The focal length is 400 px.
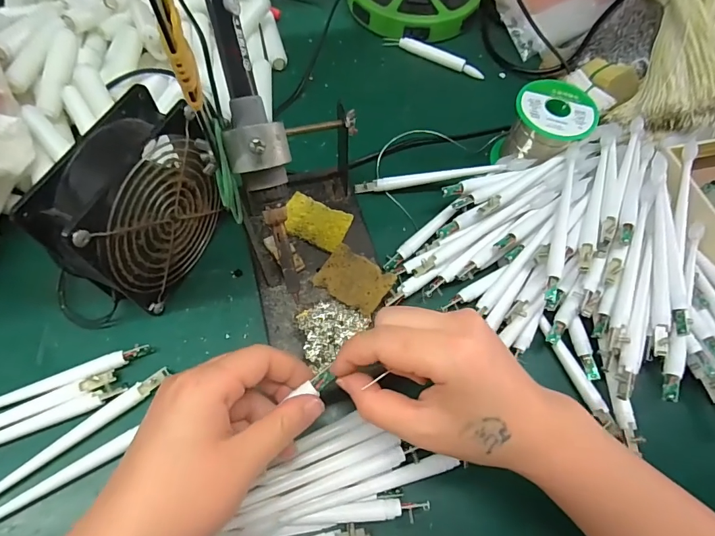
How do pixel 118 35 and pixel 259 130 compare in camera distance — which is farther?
pixel 118 35

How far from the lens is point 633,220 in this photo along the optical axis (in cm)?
31.3

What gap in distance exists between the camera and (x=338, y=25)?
467 mm

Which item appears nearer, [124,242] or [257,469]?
[257,469]

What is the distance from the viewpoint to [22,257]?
12.65 inches

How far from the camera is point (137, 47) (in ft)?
1.26

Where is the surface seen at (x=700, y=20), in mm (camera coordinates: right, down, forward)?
(304, -220, 357)

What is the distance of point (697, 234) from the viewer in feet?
1.06

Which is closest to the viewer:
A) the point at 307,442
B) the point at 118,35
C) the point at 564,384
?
the point at 307,442

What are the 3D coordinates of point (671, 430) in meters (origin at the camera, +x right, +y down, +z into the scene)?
(0.245, 0.127, 0.313)

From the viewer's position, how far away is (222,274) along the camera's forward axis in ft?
1.10

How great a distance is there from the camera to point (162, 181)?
0.858 feet

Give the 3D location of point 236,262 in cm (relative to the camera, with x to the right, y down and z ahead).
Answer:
(-10.1, -0.5, 33.6)

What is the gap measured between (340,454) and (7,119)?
0.34 meters

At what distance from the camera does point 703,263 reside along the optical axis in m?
0.32

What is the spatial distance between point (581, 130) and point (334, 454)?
1.025ft

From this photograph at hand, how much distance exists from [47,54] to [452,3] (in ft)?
1.31

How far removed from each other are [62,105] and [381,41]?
12.80 inches

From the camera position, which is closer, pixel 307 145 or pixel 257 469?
pixel 257 469

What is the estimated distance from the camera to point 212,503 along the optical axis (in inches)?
7.03

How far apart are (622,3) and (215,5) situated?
0.45 m

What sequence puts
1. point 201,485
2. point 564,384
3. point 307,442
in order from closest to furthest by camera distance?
1. point 201,485
2. point 307,442
3. point 564,384

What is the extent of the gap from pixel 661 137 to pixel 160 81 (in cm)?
47.4
